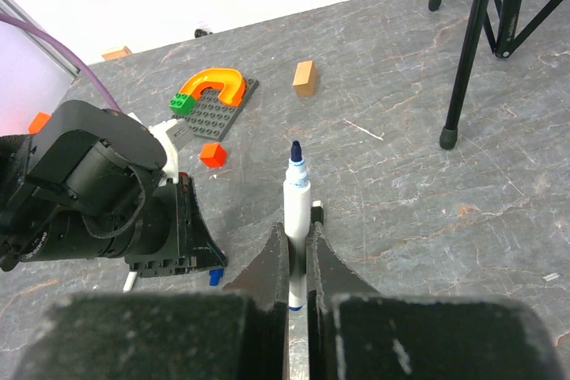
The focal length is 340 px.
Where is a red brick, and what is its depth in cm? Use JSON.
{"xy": [213, 154], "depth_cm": 48.4}
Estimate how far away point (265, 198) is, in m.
0.444
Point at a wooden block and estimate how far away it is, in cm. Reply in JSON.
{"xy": [305, 77], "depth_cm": 50.3}
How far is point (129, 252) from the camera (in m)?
0.286
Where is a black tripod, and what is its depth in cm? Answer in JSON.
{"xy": [465, 71], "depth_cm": 33.6}
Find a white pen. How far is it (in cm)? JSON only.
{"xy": [296, 194], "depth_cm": 11.3}
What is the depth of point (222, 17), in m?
0.719
